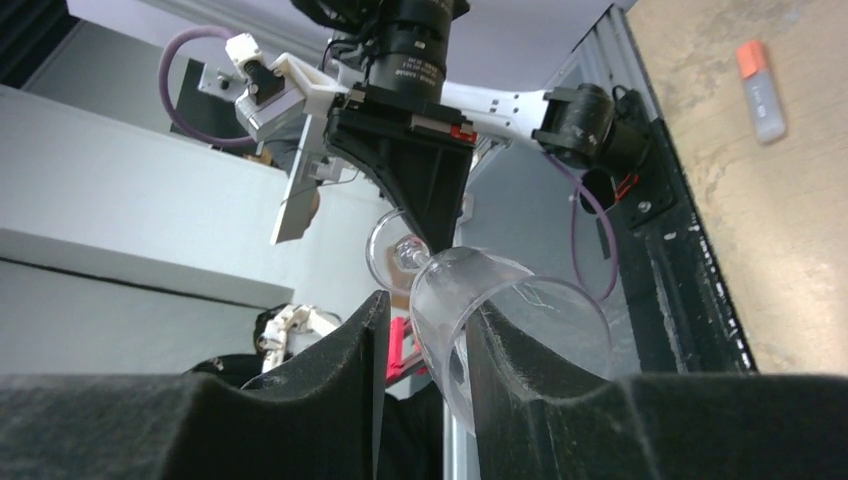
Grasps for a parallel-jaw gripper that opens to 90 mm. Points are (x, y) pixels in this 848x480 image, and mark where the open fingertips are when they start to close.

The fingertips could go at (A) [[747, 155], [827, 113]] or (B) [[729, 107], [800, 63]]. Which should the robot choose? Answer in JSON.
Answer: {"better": "B", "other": "slips"}

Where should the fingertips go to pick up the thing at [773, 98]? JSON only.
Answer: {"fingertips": [[740, 103], [787, 77]]}

